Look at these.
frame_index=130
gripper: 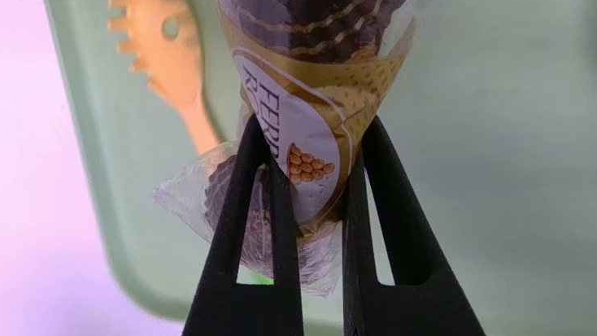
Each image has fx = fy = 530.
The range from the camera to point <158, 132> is 0.26 m.
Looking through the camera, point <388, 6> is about 0.07 m away.
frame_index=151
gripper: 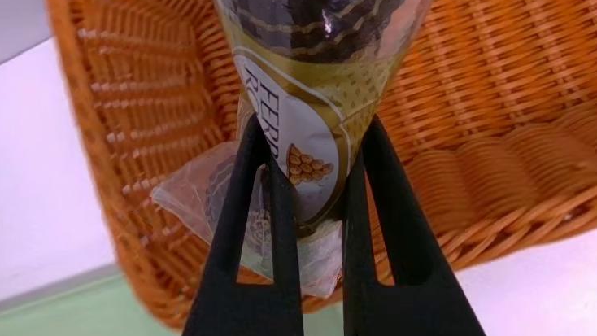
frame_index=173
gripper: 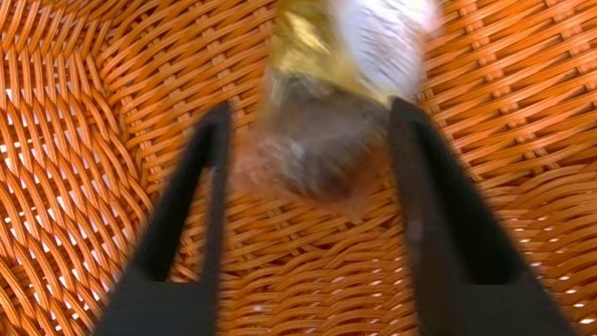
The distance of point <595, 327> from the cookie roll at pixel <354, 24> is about 0.09 m.
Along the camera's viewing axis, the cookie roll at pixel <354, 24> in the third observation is 0.15 m out.
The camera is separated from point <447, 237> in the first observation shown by 0.23 m.
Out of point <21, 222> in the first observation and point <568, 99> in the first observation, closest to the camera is point <568, 99> in the first observation.
